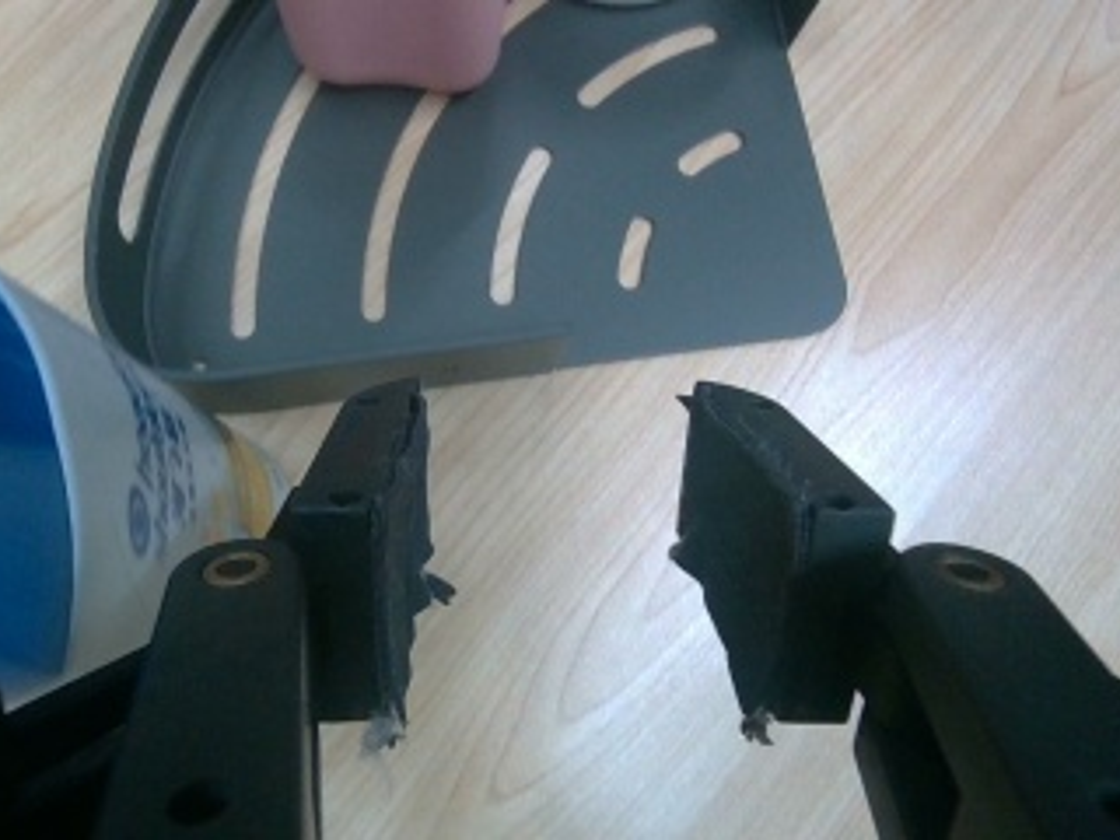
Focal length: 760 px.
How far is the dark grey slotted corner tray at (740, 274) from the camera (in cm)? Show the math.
Real span ≈ 22.2 cm
Edge pixels: (92, 204), (824, 204)
Apparent span = 824 − 92 = 732 px
Depth = focal length × real span / apparent span = 760 × 22.2 / 732 = 23.0 cm
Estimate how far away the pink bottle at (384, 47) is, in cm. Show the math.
Real span ≈ 6.1 cm
Edge pixels: (295, 47), (498, 47)
Apparent span = 498 − 295 = 203 px
Depth = focal length × real span / apparent span = 760 × 6.1 / 203 = 22.8 cm
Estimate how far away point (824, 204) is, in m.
0.25
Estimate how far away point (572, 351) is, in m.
0.24
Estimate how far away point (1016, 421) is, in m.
0.24
